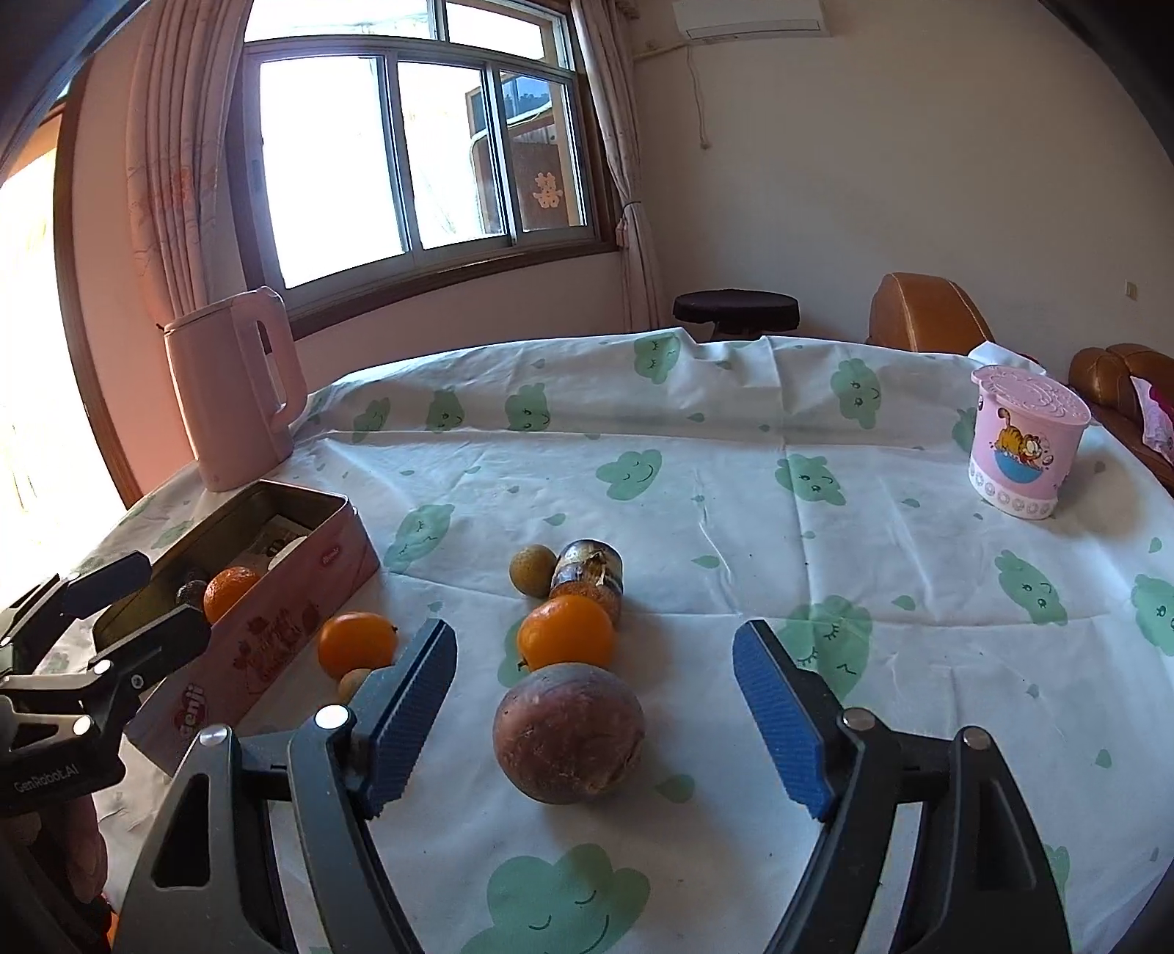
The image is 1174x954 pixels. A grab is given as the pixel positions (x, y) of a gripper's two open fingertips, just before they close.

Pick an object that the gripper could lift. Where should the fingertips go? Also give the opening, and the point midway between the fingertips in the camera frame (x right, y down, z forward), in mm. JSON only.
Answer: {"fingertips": [[477, 779], [671, 715]], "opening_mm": 72, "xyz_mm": [-6, 84, 138]}

